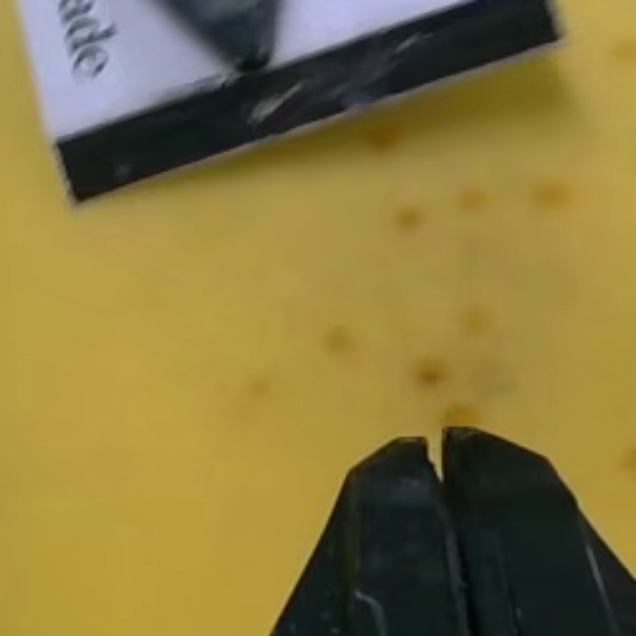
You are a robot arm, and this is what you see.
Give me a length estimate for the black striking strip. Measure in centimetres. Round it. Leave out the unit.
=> 8
